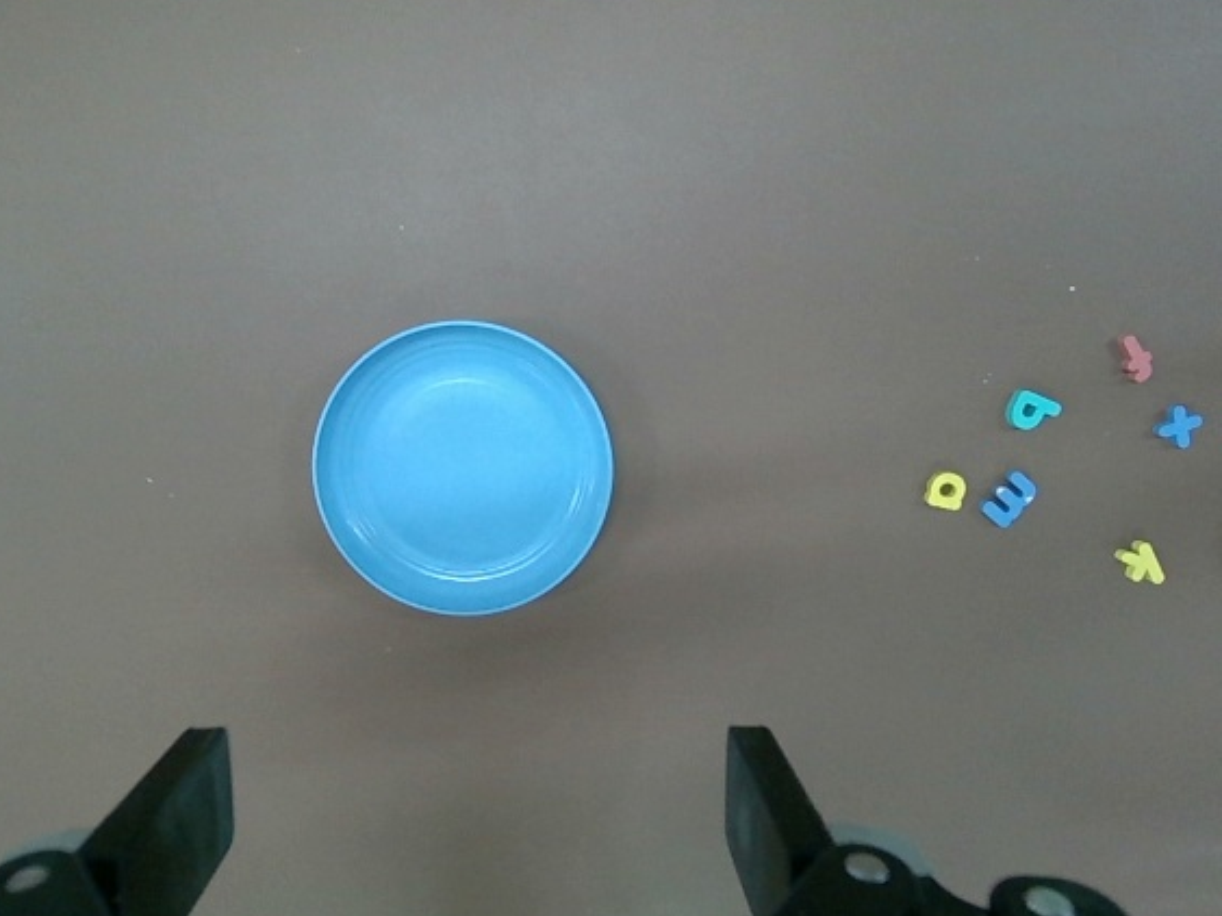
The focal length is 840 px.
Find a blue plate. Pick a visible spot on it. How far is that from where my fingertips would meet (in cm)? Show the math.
Where the fingertips would meet: pixel (481, 746), depth ≈ 16.4 cm
Blue plate: pixel (463, 469), depth ≈ 57.3 cm
Ahead = object depth - fingertip depth = 57.3 - 16.4 = 40.9 cm
Right of the fingertips ≈ -3.8 cm
Down from the fingertips ≈ -3.4 cm
Total distance = sqrt(ahead^2 + right^2 + down^2) = sqrt(40.9^2 + (-3.8)^2 + (-3.4)^2) = 41.2 cm
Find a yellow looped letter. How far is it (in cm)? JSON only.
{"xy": [943, 489], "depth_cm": 58.1}
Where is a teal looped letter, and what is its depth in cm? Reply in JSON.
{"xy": [1027, 411], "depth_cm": 57.4}
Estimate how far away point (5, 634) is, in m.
0.594
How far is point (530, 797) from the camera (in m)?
0.615
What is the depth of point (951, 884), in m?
0.627
